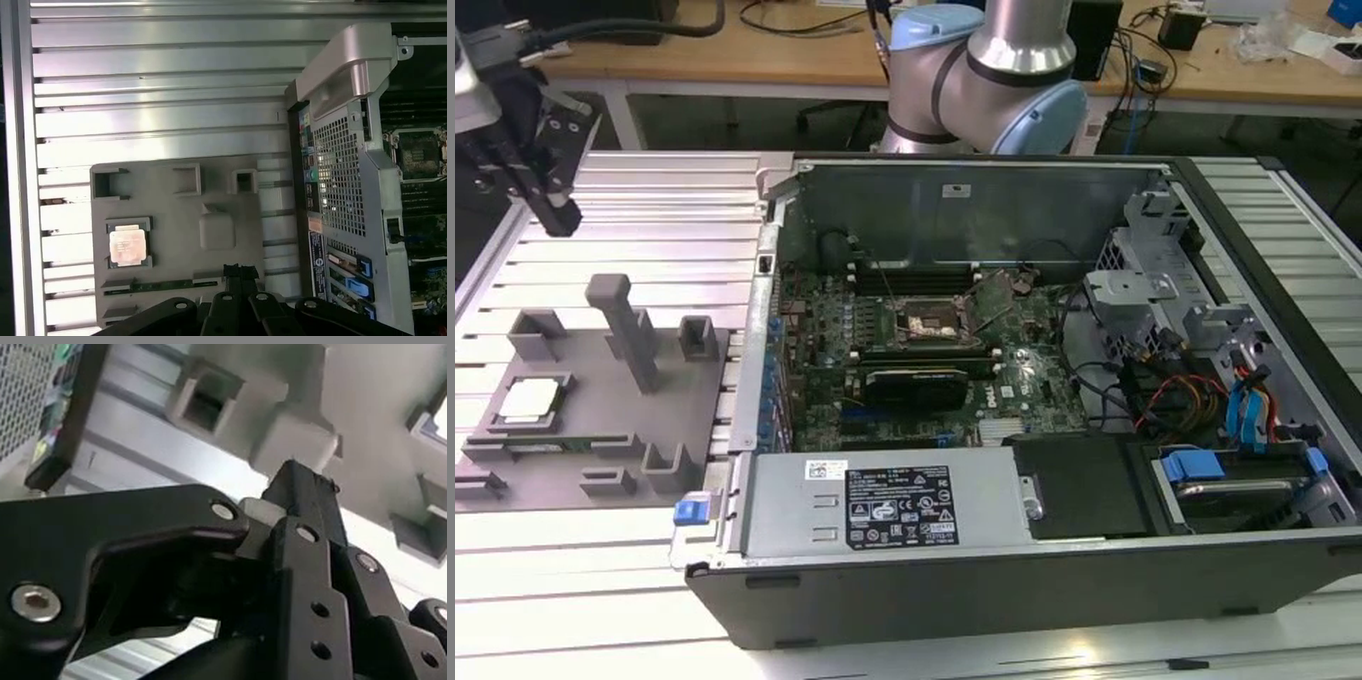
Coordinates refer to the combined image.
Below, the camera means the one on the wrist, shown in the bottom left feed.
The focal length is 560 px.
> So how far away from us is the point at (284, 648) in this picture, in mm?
78
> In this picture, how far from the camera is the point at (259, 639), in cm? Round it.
9
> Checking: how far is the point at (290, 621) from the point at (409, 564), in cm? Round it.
34
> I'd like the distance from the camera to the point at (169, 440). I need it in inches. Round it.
15
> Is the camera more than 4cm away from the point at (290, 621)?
Yes
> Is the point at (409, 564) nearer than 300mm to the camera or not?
No
